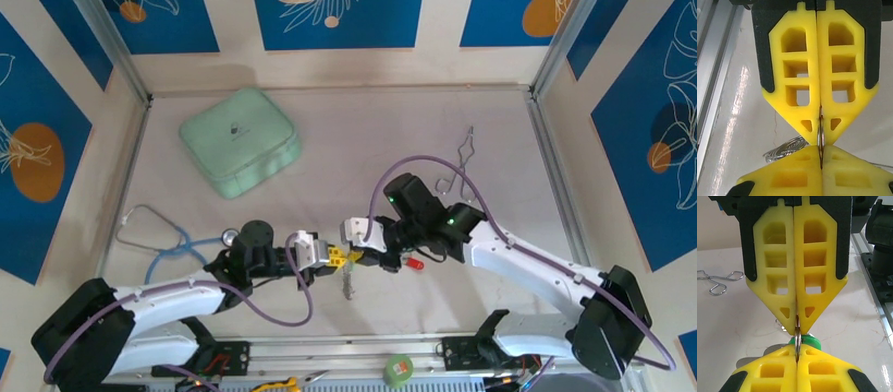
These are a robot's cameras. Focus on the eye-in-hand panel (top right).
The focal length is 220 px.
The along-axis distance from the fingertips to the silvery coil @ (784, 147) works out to 112 millimeters.
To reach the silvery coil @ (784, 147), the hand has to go left.
